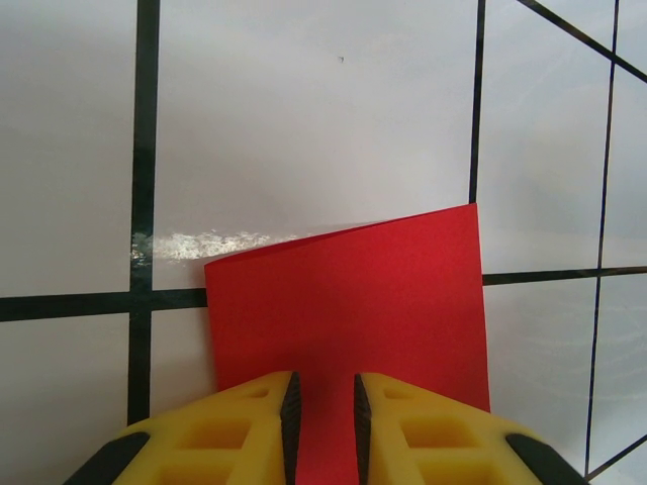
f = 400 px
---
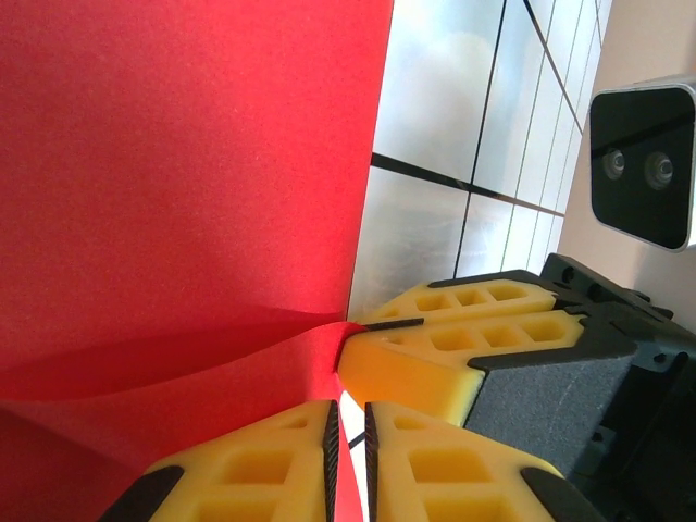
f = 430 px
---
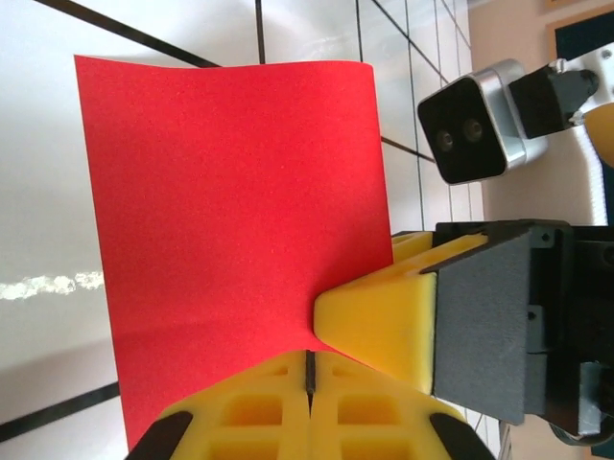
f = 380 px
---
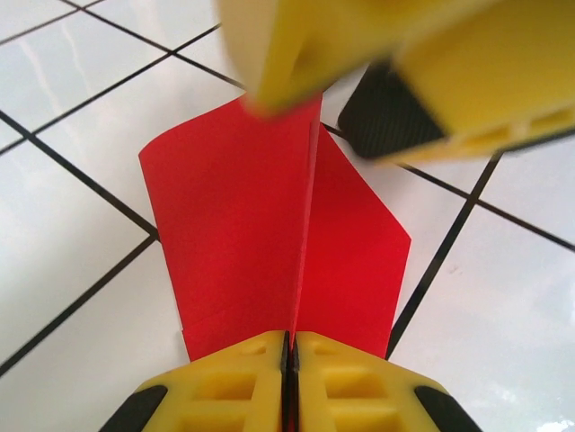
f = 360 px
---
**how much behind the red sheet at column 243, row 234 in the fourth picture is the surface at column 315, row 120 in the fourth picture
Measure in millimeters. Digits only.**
37

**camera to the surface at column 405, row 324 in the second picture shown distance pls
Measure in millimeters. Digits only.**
123

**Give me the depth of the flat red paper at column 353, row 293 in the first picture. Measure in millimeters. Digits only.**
104

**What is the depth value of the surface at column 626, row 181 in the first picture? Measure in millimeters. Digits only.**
199

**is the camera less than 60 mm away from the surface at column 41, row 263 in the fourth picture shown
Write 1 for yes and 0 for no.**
0

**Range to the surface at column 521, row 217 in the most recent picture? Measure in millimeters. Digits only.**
156

